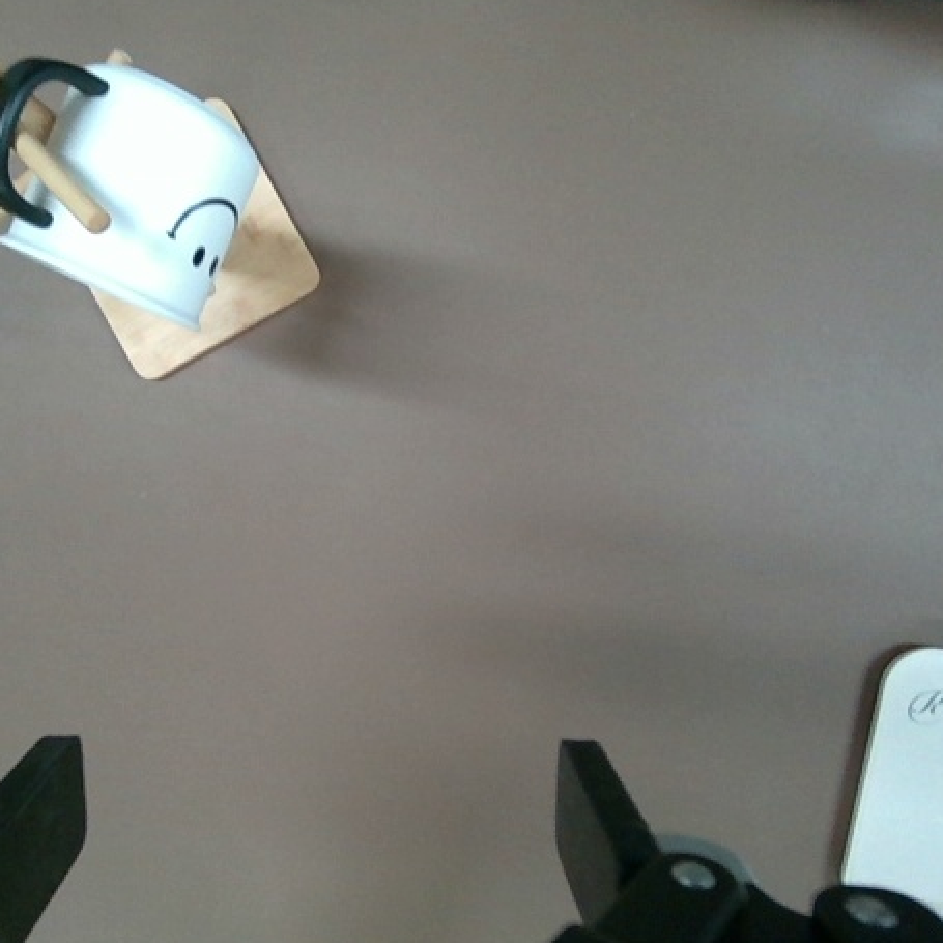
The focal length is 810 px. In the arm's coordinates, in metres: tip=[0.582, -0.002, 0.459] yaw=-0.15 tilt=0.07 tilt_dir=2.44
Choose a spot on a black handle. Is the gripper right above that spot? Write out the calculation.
Black handle: at (17, 86)
Where the gripper would land: (396, 529)
Gap right in the picture ≈ -0.127 m
Gap up in the picture ≈ 0.204 m
Picture right, in the arm's axes = (cos(yaw), sin(yaw)) = (cos(-0.15), sin(-0.15)) = (0.989, -0.149)
Picture up, in the arm's axes = (-sin(yaw), cos(yaw)) = (0.149, 0.989)
Move = gap right × picture right + gap up × picture up = -0.127 × (0.989, -0.149) + 0.204 × (0.149, 0.989) = (-0.095, 0.221) m
Goal = tip + move = (0.582, -0.002) + (-0.095, 0.221) = (0.487, 0.219) m
Length of the move = √((-0.095)² + 0.221²) = 0.241 m
Lined up (within 0.02 m)? 0.241 ≥ 0.02, so no
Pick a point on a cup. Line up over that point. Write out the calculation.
Cup: at (168, 168)
Where the gripper would land: (396, 529)
Gap right in the picture ≈ -0.082 m
Gap up in the picture ≈ 0.183 m
Picture right, in the arm's axes = (cos(yaw), sin(yaw)) = (cos(-0.15), sin(-0.15)) = (0.989, -0.149)
Picture up, in the arm's axes = (-sin(yaw), cos(yaw)) = (0.149, 0.989)
Move = gap right × picture right + gap up × picture up = -0.082 × (0.989, -0.149) + 0.183 × (0.149, 0.989) = (-0.054, 0.193) m
Goal = tip + move = (0.582, -0.002) + (-0.054, 0.193) = (0.528, 0.191) m
Length of the move = √((-0.054)² + 0.193²) = 0.200 m
Already lined up (within 0.02 m)? 0.200 ≥ 0.02, so no
